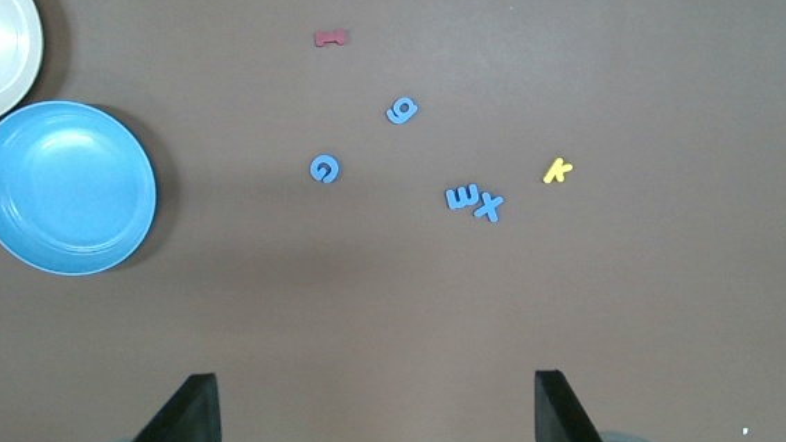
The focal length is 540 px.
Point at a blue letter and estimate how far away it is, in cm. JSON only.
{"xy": [397, 114], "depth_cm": 61.6}
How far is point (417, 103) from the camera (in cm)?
61.7
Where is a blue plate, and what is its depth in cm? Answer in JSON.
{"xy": [67, 196], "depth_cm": 61.1}
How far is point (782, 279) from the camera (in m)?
0.67
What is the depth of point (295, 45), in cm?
60.3
